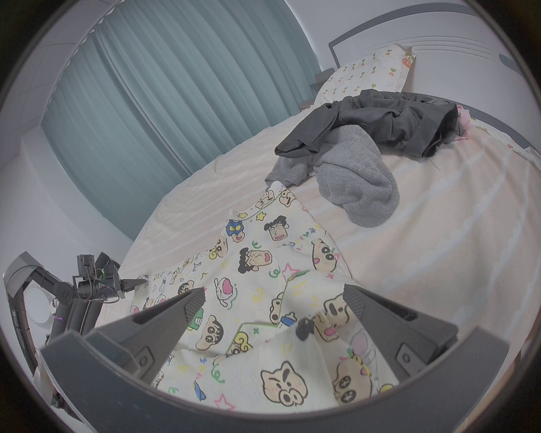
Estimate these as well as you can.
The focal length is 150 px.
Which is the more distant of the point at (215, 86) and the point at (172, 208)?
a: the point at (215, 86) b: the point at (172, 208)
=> a: the point at (215, 86)
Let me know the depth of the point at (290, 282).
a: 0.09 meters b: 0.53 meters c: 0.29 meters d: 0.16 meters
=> d: 0.16 meters
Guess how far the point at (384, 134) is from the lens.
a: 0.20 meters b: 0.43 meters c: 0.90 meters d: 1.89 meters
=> a: 0.20 meters
